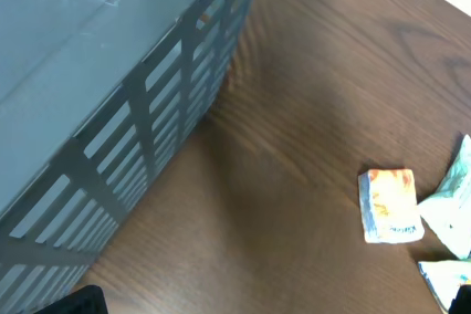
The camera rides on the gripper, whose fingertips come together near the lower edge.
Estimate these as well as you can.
Query: am i left of the pale green pouch
(Y/N)
Result: Y
